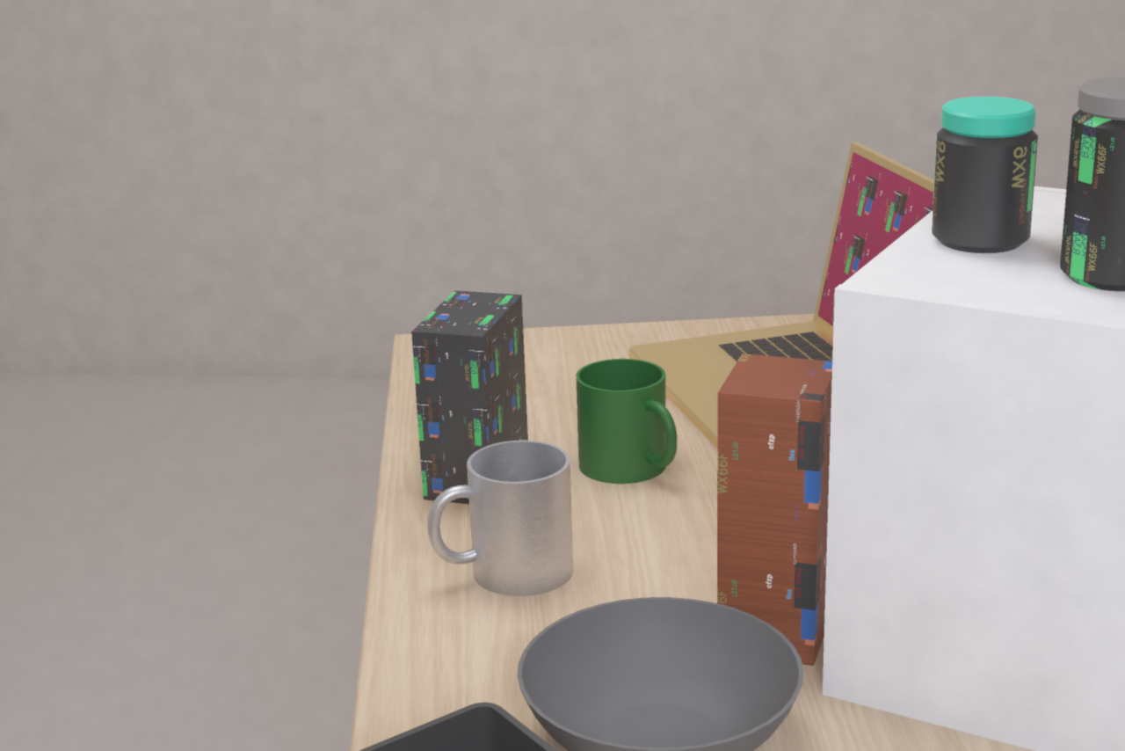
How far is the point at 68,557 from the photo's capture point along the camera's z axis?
3.146m

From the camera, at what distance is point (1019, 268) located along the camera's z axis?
1077 mm

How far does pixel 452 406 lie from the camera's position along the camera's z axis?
143.0 cm

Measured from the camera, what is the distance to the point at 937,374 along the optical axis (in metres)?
1.034

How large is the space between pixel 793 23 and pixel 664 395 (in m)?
2.221

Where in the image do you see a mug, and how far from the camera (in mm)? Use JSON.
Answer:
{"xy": [514, 518], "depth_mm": 1280}

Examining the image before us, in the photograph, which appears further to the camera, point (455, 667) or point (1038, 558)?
point (455, 667)

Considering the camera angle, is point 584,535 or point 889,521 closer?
point 889,521

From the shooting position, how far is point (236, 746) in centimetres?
254.4

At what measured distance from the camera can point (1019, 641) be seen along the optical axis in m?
1.069

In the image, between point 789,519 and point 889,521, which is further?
point 789,519

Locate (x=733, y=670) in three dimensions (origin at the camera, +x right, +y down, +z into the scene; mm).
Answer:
(120, 206, 1151)

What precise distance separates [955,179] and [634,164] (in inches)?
103.10

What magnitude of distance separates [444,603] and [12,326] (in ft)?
9.893

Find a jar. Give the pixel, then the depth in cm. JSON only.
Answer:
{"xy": [984, 174], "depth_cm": 108.3}

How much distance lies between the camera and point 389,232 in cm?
381.9

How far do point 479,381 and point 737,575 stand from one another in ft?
1.084

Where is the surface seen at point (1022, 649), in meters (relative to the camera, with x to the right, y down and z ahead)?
(0.299, 0.178, 1.070)

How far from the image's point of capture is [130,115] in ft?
12.428
